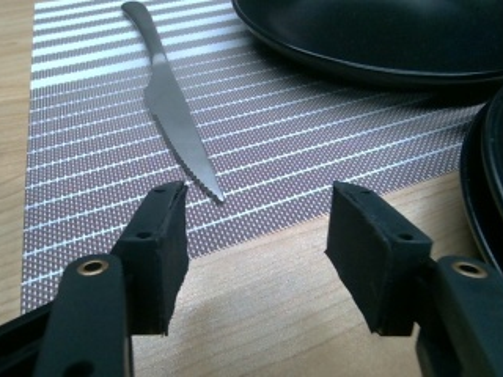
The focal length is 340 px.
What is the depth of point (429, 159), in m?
0.165
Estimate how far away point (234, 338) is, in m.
0.113
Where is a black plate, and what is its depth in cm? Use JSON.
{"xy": [406, 43], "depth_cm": 22.6}
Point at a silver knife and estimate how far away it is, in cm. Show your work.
Position in the image: (162, 95)
Edges: (151, 111), (184, 97)
Apparent size = sqrt((184 - 151)**2 + (111 - 97)**2) = 36 px
True size ~ 2.1 cm
Depth = focal length * true size / apparent size = 340 * 2.1 / 36 = 19.8 cm
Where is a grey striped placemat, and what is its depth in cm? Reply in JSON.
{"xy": [299, 131], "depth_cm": 18.1}
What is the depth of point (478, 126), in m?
0.136
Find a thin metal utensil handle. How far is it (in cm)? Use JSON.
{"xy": [145, 21], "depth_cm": 26.6}
